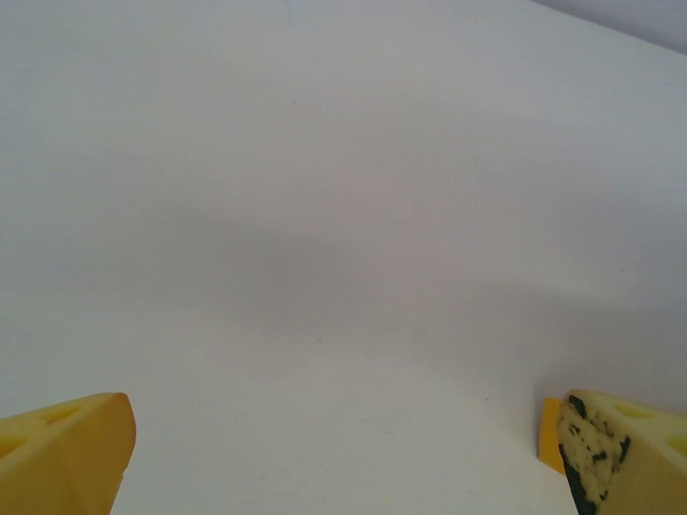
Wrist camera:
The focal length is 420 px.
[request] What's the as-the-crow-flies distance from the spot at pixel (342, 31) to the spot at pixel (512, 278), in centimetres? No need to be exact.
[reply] 26 cm or so.
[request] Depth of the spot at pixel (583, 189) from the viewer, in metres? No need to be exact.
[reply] Approximately 0.36 m.
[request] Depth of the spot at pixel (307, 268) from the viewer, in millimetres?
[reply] 279 mm from the camera.
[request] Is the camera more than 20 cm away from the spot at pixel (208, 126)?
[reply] Yep.
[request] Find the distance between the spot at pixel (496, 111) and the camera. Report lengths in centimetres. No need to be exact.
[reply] Approximately 37 cm.
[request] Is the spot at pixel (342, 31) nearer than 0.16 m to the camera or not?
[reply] Nope.
